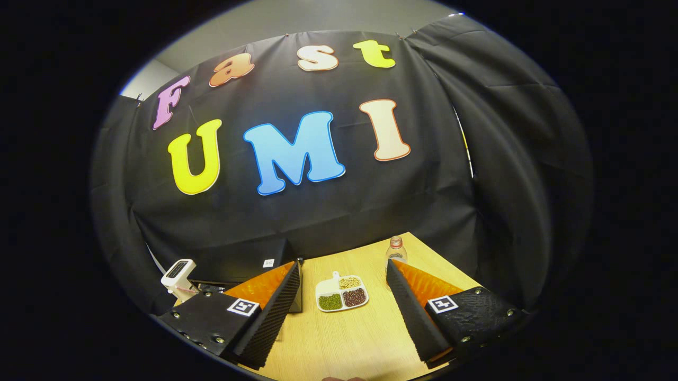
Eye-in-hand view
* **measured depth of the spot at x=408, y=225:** 28 inches
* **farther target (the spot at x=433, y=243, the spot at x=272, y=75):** the spot at x=433, y=243
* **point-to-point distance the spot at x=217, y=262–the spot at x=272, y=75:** 31 inches
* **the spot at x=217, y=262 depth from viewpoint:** 16 inches
